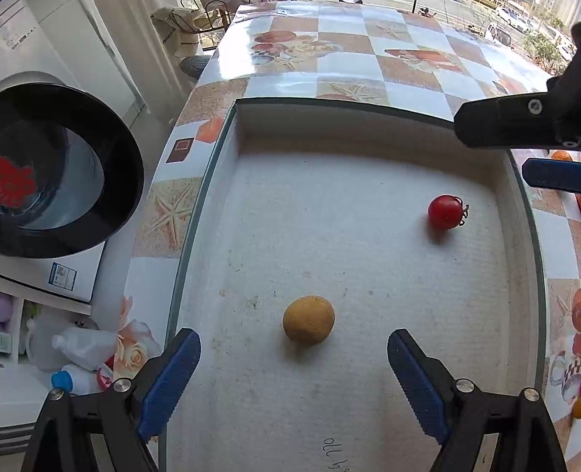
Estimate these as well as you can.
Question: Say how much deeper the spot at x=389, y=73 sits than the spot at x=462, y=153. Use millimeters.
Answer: Something like 60 millimetres.

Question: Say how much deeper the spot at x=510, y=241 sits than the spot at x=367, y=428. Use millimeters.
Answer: Something like 28 millimetres.

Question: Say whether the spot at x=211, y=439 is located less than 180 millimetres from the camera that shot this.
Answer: yes

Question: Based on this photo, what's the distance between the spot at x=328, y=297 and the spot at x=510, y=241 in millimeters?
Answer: I'd say 140 millimetres.

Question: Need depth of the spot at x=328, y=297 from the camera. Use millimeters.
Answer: I'd say 140 millimetres.

